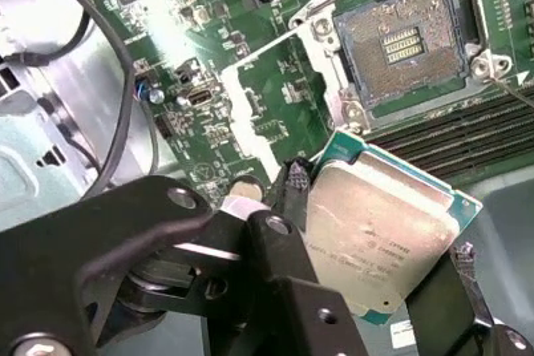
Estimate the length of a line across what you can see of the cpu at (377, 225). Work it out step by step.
Actual span ≈ 4.6 cm
Edges: (312, 171), (431, 270)
Apparent span = √((431 − 312)² + (270 − 171)²) = 155 px
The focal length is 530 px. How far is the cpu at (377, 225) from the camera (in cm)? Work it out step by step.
Distance = focal length × actual span / apparent span = 530 × 4.6 / 155 = 15.7 cm
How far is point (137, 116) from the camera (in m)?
0.311
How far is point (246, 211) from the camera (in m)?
0.127
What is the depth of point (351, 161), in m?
0.144
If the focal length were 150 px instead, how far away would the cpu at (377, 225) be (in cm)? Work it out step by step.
Distance = focal length × actual span / apparent span = 150 × 4.6 / 155 = 4.5 cm
